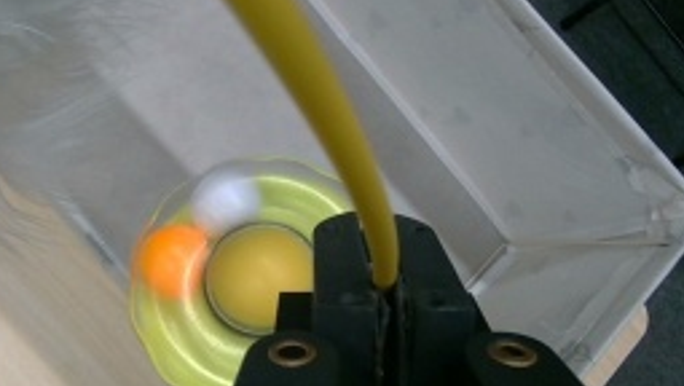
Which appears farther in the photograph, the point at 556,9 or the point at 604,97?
the point at 556,9

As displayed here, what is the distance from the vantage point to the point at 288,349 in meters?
0.077

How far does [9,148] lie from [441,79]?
1.095 ft

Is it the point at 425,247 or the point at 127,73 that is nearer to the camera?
the point at 425,247

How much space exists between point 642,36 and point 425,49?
48.22 inches

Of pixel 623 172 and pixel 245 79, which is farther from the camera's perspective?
pixel 245 79

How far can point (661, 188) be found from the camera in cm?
36.9

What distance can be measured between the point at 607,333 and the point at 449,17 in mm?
234

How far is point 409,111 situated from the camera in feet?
1.708

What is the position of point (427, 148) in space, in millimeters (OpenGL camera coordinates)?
(75, 38, -520)

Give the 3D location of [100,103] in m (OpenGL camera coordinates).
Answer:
(-0.188, 0.070, -0.449)

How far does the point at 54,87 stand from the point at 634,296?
0.424 meters

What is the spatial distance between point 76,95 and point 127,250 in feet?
0.415

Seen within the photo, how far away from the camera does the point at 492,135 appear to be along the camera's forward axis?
0.465m

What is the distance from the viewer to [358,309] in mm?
83

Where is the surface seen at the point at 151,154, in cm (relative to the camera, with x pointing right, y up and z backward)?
(-14.9, 3.0, -45.3)

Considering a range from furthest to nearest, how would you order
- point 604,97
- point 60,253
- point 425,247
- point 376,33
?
point 376,33
point 60,253
point 604,97
point 425,247

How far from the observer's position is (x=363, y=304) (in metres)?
0.083

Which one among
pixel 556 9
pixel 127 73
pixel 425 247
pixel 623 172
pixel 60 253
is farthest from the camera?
pixel 556 9

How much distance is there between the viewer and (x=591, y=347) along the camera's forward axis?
32.3 centimetres

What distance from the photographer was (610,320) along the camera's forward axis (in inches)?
13.09

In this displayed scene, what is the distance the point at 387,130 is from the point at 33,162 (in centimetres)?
28.5

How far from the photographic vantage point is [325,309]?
0.083 meters
